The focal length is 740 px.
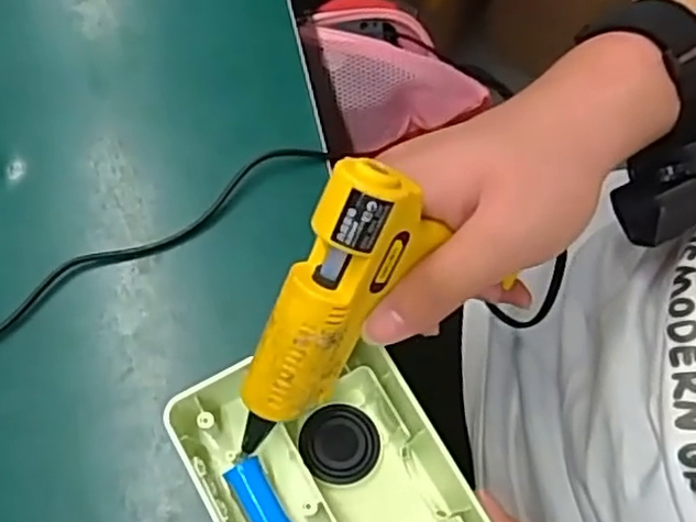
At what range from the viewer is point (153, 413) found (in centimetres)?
36.7

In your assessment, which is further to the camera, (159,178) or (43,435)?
(159,178)

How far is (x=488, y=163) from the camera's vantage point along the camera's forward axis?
1.012ft

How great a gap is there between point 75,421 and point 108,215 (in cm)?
11.7

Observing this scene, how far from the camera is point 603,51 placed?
0.34 meters

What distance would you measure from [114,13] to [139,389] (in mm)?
236

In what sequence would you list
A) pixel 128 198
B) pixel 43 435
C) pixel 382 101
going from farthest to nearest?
1. pixel 382 101
2. pixel 128 198
3. pixel 43 435

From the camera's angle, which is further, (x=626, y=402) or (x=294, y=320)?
(x=626, y=402)

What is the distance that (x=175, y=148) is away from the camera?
0.43 meters

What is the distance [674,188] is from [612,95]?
0.06m

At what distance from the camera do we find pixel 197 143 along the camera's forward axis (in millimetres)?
431

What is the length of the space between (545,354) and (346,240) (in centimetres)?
20.2

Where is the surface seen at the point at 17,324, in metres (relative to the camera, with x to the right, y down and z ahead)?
(-0.176, 0.034, 0.378)

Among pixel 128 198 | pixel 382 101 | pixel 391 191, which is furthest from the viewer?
pixel 382 101

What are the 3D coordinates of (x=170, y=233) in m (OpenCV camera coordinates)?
(-0.098, -0.015, 0.406)

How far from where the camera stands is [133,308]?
0.39 m

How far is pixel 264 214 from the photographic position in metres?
0.42

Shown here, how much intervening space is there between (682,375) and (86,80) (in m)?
0.36

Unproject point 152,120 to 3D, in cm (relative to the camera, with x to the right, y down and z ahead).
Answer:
(-11.6, -8.2, 43.6)

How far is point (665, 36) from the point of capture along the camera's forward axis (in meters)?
0.33

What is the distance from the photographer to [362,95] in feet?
2.23

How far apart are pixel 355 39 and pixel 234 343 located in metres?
0.38

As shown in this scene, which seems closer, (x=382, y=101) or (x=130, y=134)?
(x=130, y=134)
